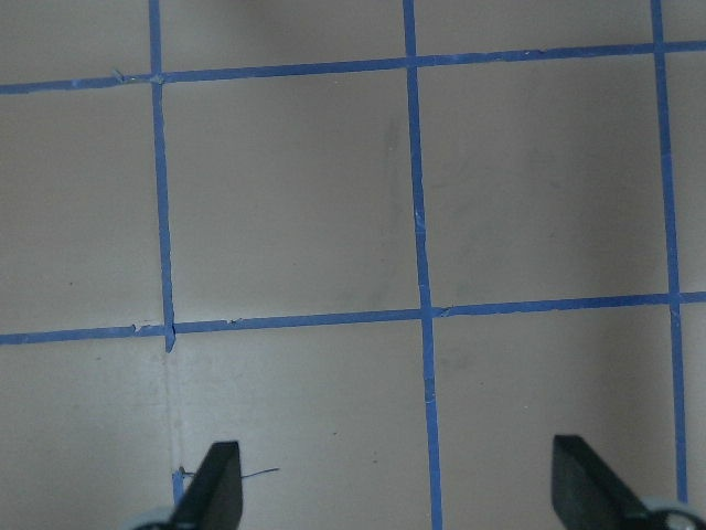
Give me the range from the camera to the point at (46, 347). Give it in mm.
492
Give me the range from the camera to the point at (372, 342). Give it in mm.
491
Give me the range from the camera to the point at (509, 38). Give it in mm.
487
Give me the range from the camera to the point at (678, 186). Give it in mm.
488
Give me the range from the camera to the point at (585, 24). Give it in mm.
486
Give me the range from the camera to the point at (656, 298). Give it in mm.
489
